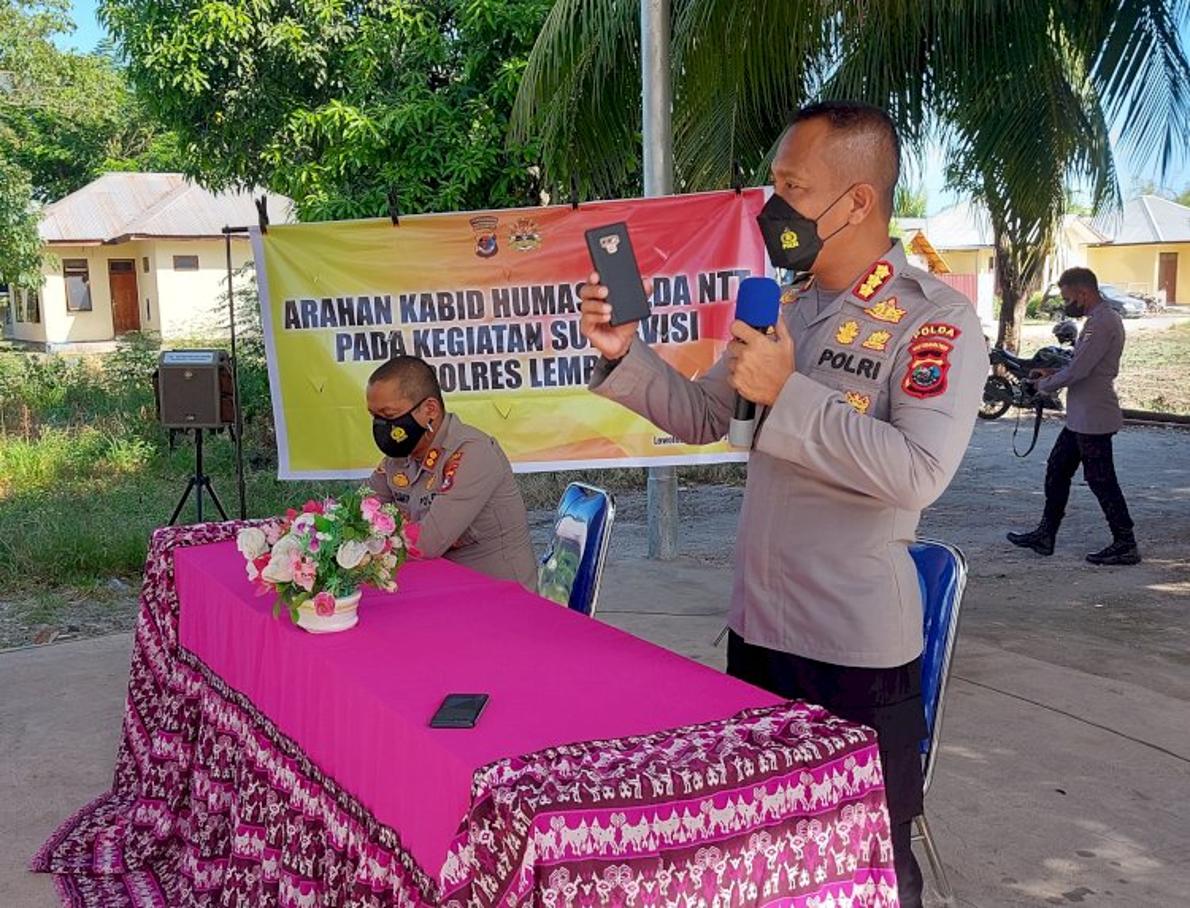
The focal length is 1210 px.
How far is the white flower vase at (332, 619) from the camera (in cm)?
288.7
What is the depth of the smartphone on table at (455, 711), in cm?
221.3
